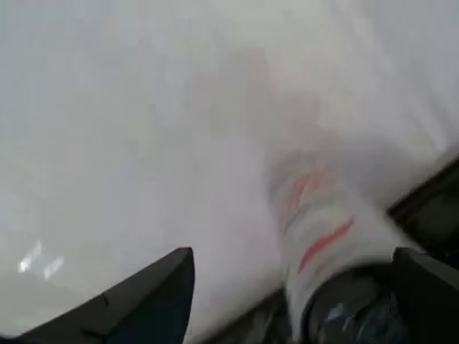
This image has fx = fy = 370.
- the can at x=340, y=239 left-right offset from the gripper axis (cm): 2 to the right
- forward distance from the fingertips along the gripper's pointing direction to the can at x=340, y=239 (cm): 3
